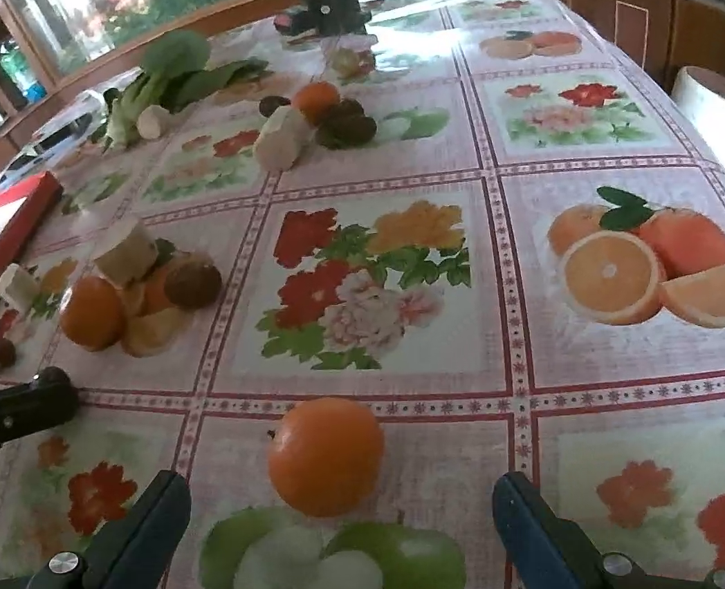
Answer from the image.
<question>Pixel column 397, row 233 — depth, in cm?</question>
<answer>That's 18.9 cm.</answer>
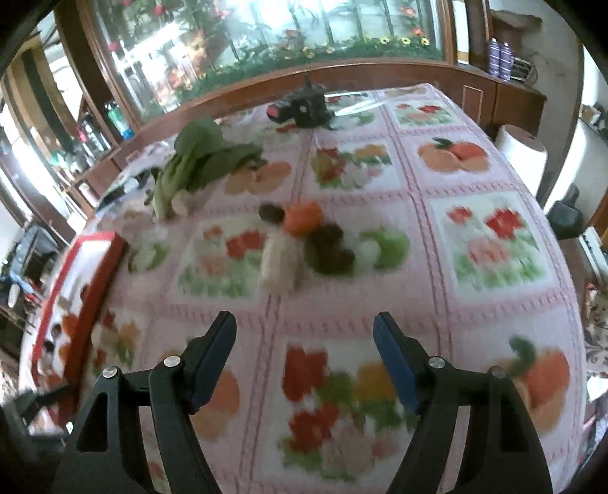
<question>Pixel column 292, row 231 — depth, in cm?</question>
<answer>That's 18.5 cm.</answer>
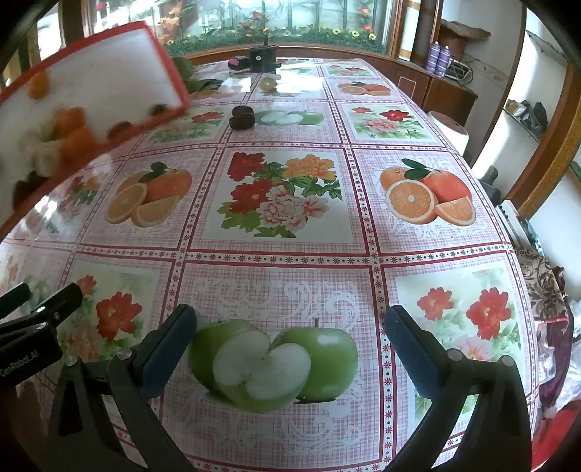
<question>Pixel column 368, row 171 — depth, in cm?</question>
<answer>That's 16.8 cm.</answer>
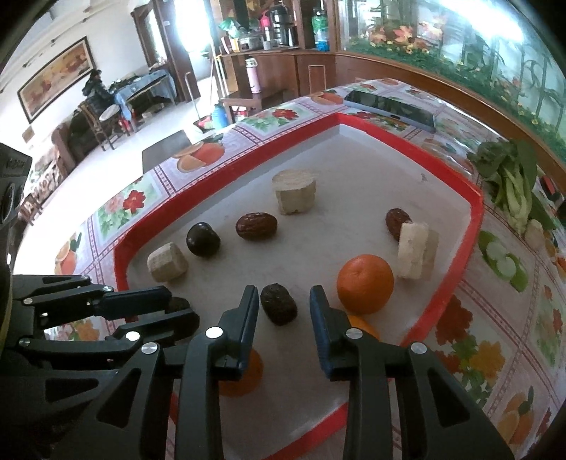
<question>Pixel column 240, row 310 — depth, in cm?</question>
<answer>That's 9.4 cm.</answer>
